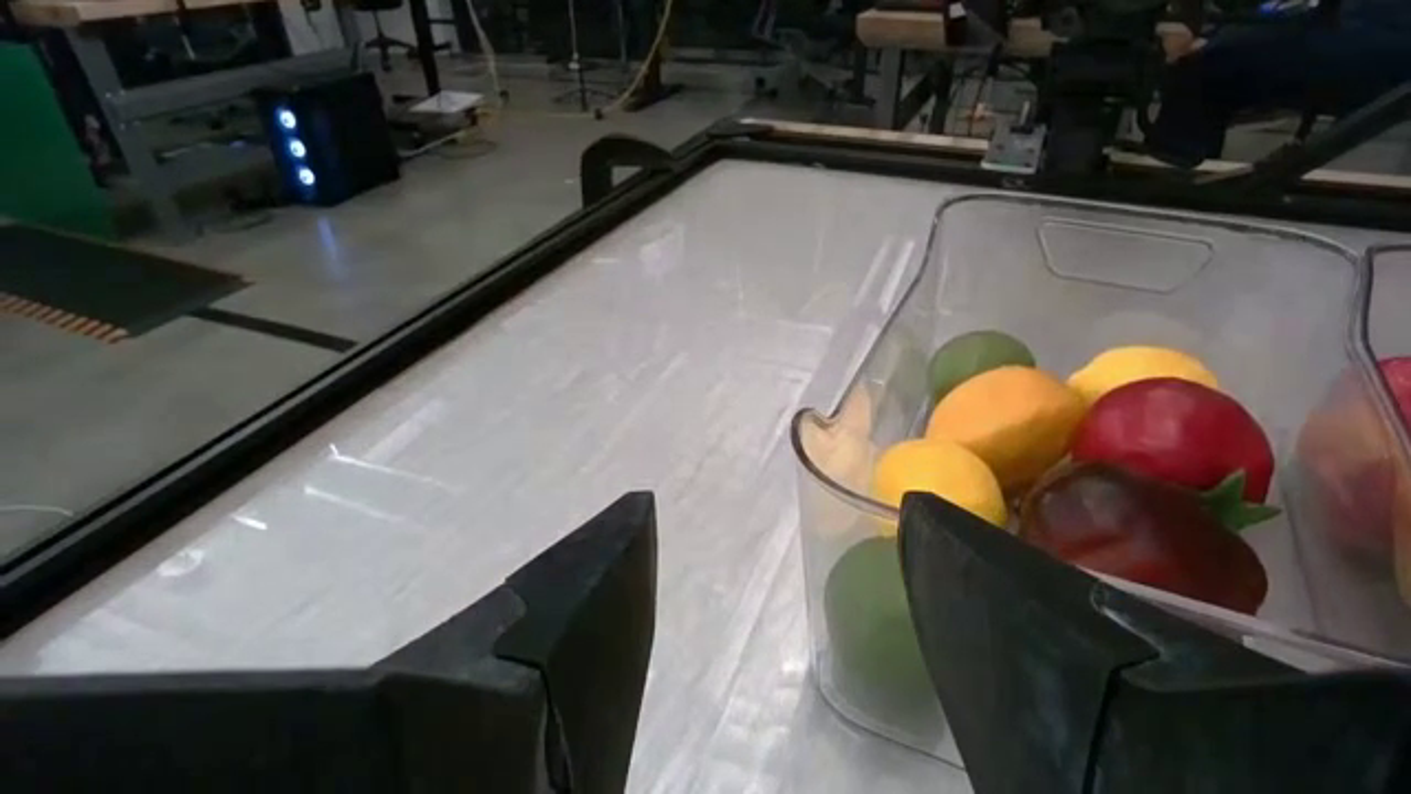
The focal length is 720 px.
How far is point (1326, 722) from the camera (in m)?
0.040
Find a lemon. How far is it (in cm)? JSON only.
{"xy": [1125, 365], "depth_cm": 32.0}
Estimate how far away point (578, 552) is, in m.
0.083
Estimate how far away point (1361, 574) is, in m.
0.271
